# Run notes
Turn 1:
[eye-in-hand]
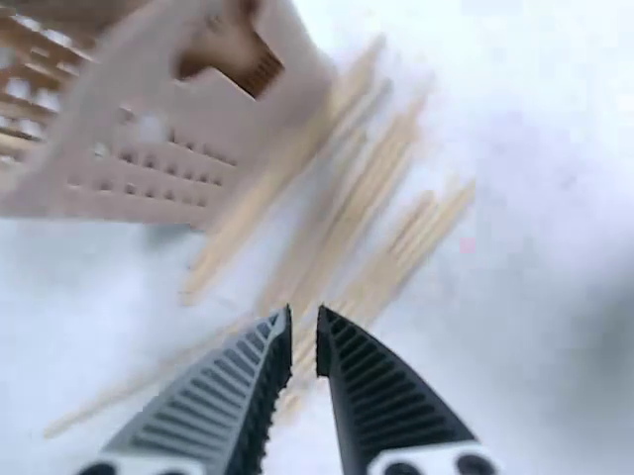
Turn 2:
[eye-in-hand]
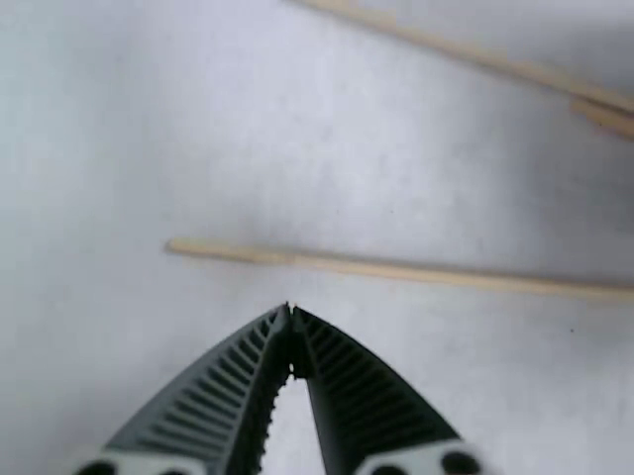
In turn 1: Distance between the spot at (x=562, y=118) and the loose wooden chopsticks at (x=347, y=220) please 4.9 inches
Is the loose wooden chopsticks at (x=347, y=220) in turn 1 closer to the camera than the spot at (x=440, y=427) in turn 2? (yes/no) no
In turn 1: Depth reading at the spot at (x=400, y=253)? 10.1 inches
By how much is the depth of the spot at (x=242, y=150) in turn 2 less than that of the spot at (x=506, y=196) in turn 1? 2.8 inches
